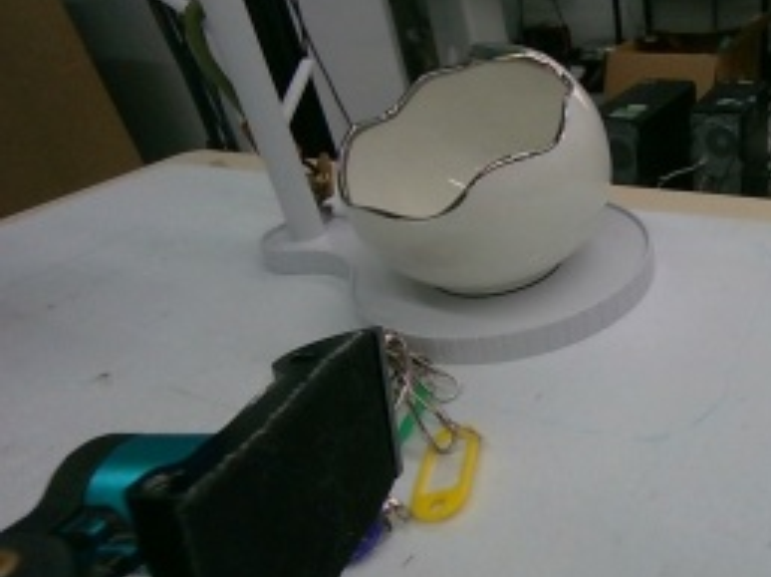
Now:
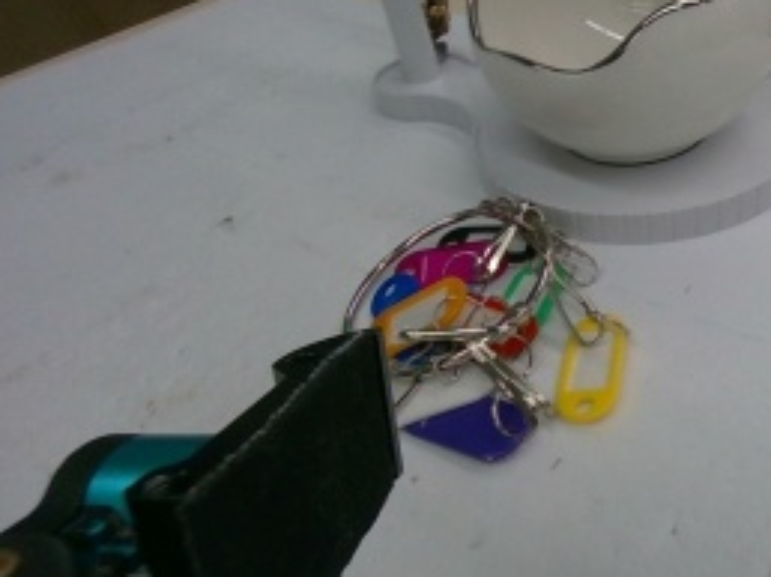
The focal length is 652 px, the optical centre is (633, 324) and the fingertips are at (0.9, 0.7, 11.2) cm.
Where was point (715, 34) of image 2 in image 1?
[547, 181]
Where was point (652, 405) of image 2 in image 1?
[500, 498]
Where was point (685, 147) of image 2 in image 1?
[539, 277]
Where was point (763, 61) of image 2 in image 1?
[593, 200]
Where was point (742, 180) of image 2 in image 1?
[586, 300]
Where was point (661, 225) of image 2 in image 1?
[515, 344]
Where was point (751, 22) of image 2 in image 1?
[577, 170]
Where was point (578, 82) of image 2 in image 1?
[429, 227]
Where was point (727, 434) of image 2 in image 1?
[566, 516]
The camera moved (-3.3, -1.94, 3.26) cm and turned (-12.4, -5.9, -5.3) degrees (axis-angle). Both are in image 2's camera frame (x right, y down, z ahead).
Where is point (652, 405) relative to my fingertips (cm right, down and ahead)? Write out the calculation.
Match in image 1: (500, 498)
Lens distortion: small
With the camera's turn undone = (500, 498) rotated by (12.4, 5.9, 5.3) degrees = (564, 342)
Parallax in x = 564 - 652 = -88 px
Pixels from centre = 564 - 633 = -69 px
Depth = (focal length * move right - pixels from centre * move ahead) / parallax = (652 * (-3.3) - (-69) * 3.26) / (-88) = (-2151.6 - (-224.94)) / (-88) = -1926.66 / (-88) = 21.9 cm
Right of the camera = (x - centre x) * depth / focal length = (652 - 633) * 21.9 / 652 = 0.6 cm
Down from the camera = (y - centre y) * depth / focal length = (405 - 324) * 21.9 / 652 = 2.7 cm
Offset = (right, down, depth) - fingertips = (0.6, 2.7, 21.9) - (0.9, 0.7, 11.2) = (-0.3, 2.0, 10.7) cm
Between the fingers? no
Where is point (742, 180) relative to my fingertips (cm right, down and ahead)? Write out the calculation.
Match in image 1: (586, 300)
Lens distortion: small
With the camera's turn undone = (586, 300) rotated by (12.4, 5.9, 5.3) degrees = (662, 154)
Parallax in x = 662 - 742 = -80 px
Pixels from centre = 662 - 633 = 29 px
Depth = (focal length * move right - pixels from centre * move ahead) / parallax = (652 * (-3.3) - 29 * 3.26) / (-80) = (-2151.6 - 94.54) / (-80) = -2246.14 / (-80) = 28.1 cm
Right of the camera = (x - centre x) * depth / focal length = (742 - 633) * 28.1 / 652 = 4.7 cm
Down from the camera = (y - centre y) * depth / focal length = (180 - 324) * 28.1 / 652 = -6.2 cm
Offset = (right, down, depth) - fingertips = (4.7, -6.2, 28.1) - (0.9, 0.7, 11.2) = (3.8, -6.9, 16.9) cm
Between the fingers? no
